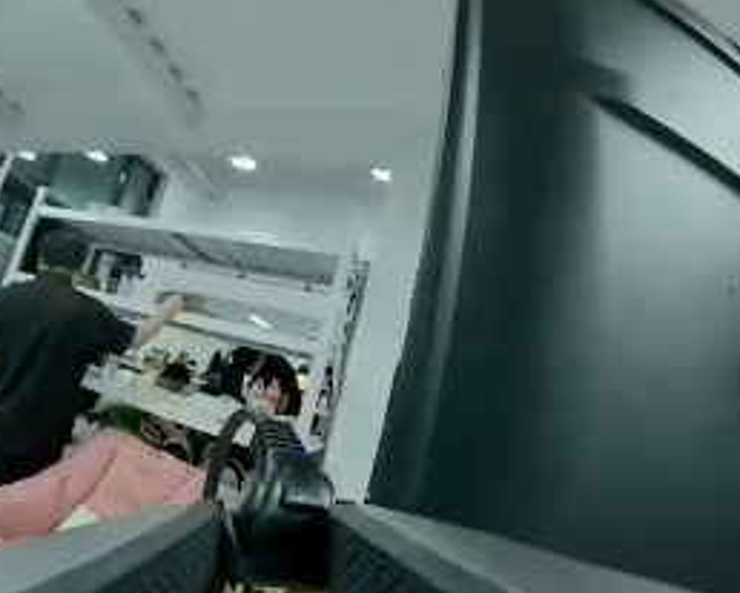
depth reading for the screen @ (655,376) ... 0.19 metres
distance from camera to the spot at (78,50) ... 2.03 metres
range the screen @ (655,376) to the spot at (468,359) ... 0.10 metres
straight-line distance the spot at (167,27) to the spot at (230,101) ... 0.67 metres
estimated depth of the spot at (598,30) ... 0.23 metres
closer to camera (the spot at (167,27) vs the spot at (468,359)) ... the spot at (468,359)
